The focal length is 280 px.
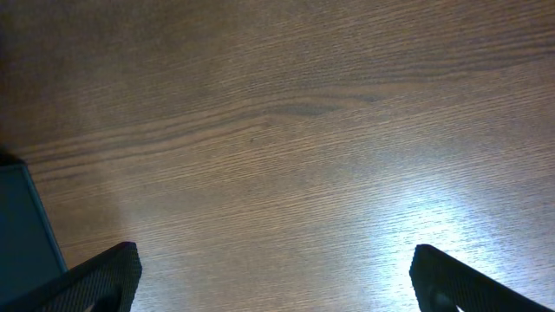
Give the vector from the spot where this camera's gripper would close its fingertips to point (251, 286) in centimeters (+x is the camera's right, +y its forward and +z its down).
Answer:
(-2.3, 18.3, 9.5)

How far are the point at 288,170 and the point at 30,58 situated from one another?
0.844 feet

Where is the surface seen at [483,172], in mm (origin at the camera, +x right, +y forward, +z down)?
(187, 250, 16)

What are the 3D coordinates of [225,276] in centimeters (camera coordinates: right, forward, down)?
(-4.9, 27.8, 12.0)

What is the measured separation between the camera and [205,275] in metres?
0.278

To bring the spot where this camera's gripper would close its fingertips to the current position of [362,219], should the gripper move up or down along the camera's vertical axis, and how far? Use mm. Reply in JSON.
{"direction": "down", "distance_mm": 25}

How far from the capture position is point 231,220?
0.268 metres

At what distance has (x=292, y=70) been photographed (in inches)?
9.65

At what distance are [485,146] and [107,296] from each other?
29.1 centimetres

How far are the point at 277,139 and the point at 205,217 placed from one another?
10.3cm

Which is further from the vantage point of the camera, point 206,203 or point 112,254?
point 206,203

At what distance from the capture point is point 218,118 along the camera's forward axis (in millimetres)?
254

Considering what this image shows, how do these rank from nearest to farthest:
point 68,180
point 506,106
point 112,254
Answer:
point 112,254, point 506,106, point 68,180

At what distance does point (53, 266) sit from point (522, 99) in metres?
0.460

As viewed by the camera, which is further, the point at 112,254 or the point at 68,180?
the point at 68,180

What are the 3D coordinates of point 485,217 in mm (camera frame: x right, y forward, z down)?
(193, 256, 58)

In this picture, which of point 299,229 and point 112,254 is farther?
point 299,229

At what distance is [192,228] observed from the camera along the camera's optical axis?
0.272 metres

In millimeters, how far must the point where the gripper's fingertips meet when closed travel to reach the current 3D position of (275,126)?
169

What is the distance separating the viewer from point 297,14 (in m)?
0.238

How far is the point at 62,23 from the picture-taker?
24.9cm

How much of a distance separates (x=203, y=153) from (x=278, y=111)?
0.261 feet

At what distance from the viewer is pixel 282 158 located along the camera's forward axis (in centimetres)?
25.7

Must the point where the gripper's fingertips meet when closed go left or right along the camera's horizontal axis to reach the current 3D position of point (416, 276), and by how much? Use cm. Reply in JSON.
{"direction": "right", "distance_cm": 4.7}

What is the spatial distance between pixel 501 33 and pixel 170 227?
13.38 inches

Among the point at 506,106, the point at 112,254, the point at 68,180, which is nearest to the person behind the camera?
the point at 112,254

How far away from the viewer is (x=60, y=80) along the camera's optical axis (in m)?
0.257
